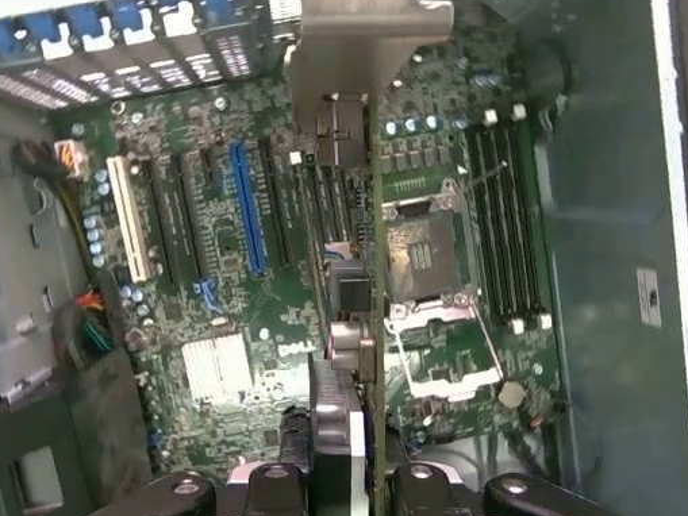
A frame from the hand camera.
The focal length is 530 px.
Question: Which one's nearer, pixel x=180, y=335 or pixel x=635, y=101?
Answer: pixel x=635, y=101

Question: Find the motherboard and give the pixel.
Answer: x=218, y=274

